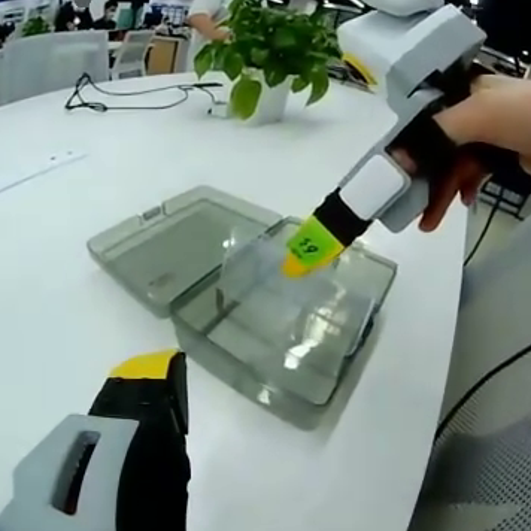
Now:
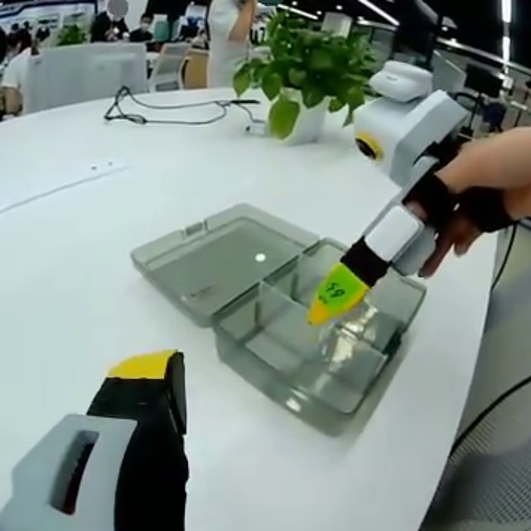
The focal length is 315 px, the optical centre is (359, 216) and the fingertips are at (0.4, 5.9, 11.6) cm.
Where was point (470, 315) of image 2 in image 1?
[444, 292]
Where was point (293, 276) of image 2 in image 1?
[255, 258]
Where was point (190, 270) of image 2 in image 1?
[148, 257]
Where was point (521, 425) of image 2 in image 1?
[506, 409]
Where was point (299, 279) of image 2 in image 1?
[261, 261]
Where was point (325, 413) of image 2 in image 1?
[298, 406]
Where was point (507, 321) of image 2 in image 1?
[482, 299]
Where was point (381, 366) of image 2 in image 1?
[353, 352]
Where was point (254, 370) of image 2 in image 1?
[219, 362]
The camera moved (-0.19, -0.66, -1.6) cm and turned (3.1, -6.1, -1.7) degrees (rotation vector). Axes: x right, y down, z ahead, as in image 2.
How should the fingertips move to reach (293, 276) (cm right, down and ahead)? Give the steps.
Match in image 1: (255, 258)
Lens distortion: small
Corrected for the turn = (255, 258) rotated by (-3.1, 6.1, 1.7) degrees = (289, 271)
Parallax in y = 271 - 276 = -5 px, too small to triangulate
Estimated depth ≈ 27.9 cm
Right of the camera ≈ -6.1 cm
Down from the camera ≈ 5.5 cm
Offset = (right, down, depth) - fingertips = (-6.1, 5.5, 27.9) - (0.4, 5.9, 11.6) = (-6.5, -0.4, 16.3) cm
Between the fingers? no
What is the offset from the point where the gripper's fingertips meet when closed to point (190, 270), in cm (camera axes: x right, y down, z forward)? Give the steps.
Match in image 1: (148, 257)
Lens distortion: too large to triangulate
Estimated depth ≈ 24.5 cm
Right of the camera ≈ -14.9 cm
Down from the camera ≈ 4.8 cm
Offset = (right, down, depth) - fingertips = (-14.9, 4.8, 24.5) - (0.4, 5.9, 11.6) = (-15.3, -1.1, 12.9) cm
Between the fingers? no
